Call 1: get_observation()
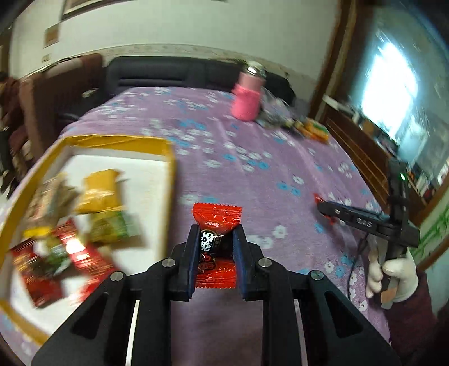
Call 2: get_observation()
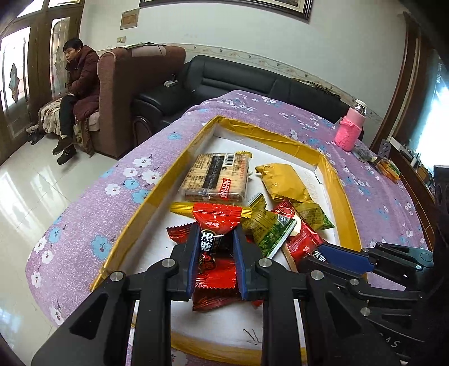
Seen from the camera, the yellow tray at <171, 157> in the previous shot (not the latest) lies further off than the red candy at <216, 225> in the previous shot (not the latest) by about 5.0 inches.
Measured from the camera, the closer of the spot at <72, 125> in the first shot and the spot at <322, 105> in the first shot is the spot at <72, 125> in the first shot.
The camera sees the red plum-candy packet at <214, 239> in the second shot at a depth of 4.3 inches.
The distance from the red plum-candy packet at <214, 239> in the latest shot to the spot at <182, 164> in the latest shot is 4.4 inches.
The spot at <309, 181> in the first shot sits 13.6 inches from the camera.
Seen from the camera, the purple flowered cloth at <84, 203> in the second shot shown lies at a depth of 6.0 inches.
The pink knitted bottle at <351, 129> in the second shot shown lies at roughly 16.5 inches from the camera.
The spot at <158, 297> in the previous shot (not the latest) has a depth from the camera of 2.2 inches.
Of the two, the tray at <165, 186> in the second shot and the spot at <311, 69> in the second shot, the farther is the spot at <311, 69> in the second shot.
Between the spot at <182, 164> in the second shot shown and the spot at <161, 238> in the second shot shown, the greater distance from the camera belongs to the spot at <182, 164> in the second shot shown.
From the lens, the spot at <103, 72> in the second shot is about 31.9 inches away.
